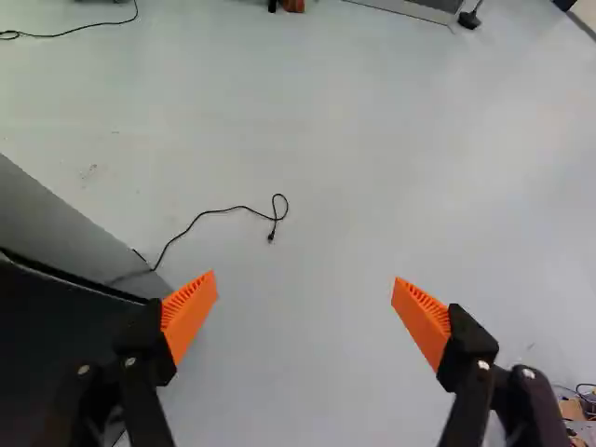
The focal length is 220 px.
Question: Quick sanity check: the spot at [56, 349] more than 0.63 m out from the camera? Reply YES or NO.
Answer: NO

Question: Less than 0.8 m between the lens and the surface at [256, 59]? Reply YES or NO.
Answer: NO

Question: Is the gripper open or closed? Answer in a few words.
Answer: It is open.

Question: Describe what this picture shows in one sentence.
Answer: A gripper with two orange-tipped fingers is seen over a pale grey floor with black cords lying on it, with a dark object at the lower left and a few partly visible items along the edges.

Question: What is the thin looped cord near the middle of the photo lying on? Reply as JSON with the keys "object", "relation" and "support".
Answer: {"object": "black cord", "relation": "on", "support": "pale grey floor"}

